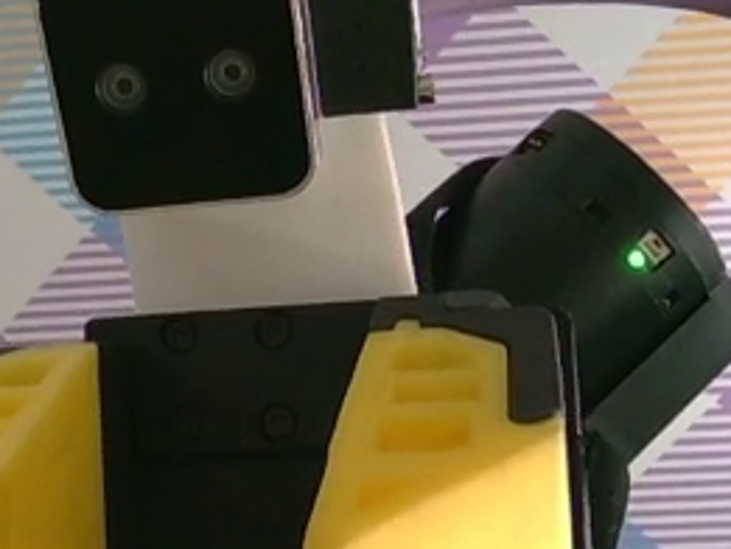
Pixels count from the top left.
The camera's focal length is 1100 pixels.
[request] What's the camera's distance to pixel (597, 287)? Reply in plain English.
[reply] Measured from the camera, pixel (597, 287) is 25.2 centimetres away.
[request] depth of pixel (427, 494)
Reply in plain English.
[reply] The camera is separated from pixel (427, 494) by 11.0 centimetres.
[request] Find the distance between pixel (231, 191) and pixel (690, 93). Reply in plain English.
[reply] As the crow flies, pixel (231, 191) to pixel (690, 93) is 53.8 centimetres.
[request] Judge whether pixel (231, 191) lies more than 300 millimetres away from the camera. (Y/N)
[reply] N.
